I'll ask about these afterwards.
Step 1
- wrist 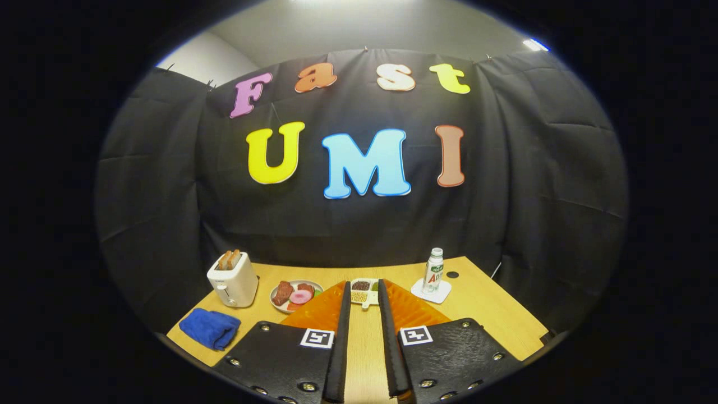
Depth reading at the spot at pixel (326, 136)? about 632 mm
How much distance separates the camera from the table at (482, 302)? about 410 mm
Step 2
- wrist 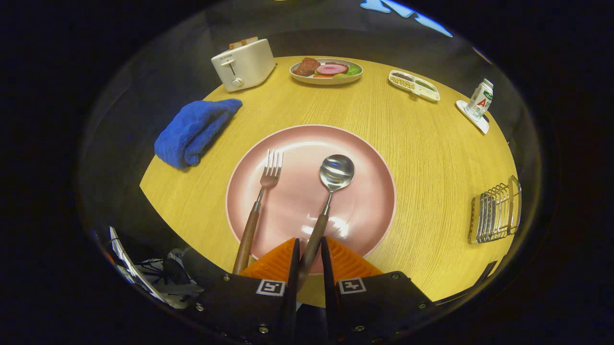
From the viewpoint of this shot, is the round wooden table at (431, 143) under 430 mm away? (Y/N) Y
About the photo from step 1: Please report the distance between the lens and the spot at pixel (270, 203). about 682 mm
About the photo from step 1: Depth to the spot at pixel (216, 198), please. about 675 mm
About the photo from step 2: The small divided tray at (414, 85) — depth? about 277 mm
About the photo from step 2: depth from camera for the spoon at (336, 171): about 173 mm
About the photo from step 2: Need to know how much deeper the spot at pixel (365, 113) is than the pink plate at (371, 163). about 74 mm
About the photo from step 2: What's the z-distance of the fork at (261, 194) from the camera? about 165 mm
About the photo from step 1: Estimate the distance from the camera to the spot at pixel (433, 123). about 621 mm
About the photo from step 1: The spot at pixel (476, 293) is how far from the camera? about 464 mm
